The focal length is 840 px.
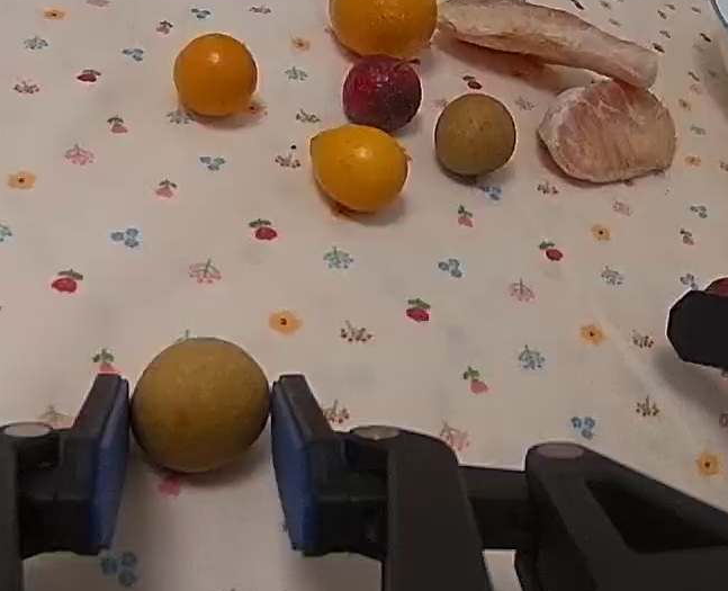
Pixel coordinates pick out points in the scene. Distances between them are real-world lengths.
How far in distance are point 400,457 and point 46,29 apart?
8.49 inches

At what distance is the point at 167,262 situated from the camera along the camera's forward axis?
0.203 metres

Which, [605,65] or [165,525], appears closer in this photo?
[165,525]

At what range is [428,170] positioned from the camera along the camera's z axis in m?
0.261

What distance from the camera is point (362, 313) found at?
211 millimetres

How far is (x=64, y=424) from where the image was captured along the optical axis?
165 mm

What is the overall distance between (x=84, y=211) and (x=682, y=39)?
33.1 centimetres

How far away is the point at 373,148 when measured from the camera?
0.229 m

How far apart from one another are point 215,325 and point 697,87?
280mm

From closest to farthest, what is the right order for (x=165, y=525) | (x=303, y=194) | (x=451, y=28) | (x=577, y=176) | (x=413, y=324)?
(x=165, y=525)
(x=413, y=324)
(x=303, y=194)
(x=577, y=176)
(x=451, y=28)

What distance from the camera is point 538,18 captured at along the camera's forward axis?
0.303 m

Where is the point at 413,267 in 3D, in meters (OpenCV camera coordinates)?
(0.014, -0.008, 0.229)

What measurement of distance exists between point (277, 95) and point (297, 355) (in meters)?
0.105

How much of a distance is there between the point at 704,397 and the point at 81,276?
174 mm

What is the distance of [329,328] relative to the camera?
205 millimetres

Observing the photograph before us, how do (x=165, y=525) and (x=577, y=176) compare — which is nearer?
(x=165, y=525)

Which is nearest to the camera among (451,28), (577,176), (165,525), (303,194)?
(165,525)

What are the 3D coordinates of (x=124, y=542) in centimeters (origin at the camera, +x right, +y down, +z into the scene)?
(-4.4, 4.8, 15.2)

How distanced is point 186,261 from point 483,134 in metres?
0.103

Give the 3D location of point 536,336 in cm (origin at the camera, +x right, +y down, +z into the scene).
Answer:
(4.7, 1.1, 22.5)

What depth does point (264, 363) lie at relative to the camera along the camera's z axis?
0.632ft

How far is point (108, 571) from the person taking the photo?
147 mm

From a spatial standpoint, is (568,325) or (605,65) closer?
(568,325)
